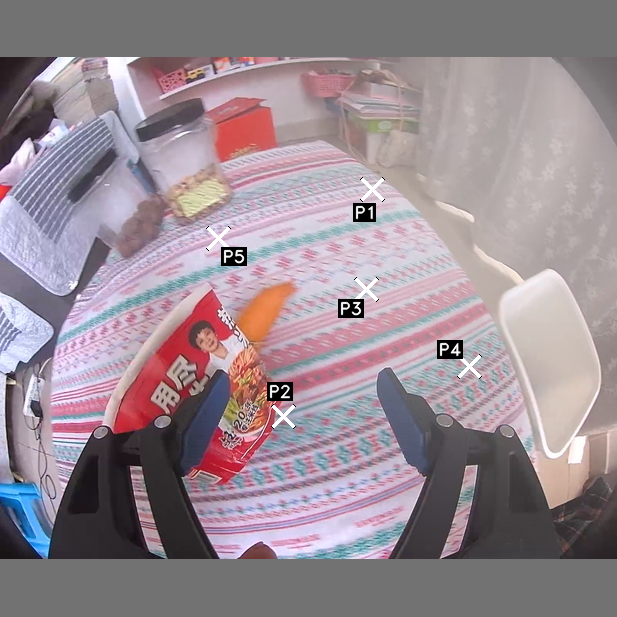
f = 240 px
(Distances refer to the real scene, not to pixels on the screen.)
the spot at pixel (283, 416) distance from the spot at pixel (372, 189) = 12.1 inches
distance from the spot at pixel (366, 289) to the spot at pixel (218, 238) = 7.5 inches
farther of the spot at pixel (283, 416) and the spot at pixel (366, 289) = The spot at pixel (366, 289)
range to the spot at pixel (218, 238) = 10.9 inches
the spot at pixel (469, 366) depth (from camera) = 7.1 inches
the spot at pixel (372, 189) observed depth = 11.7 inches
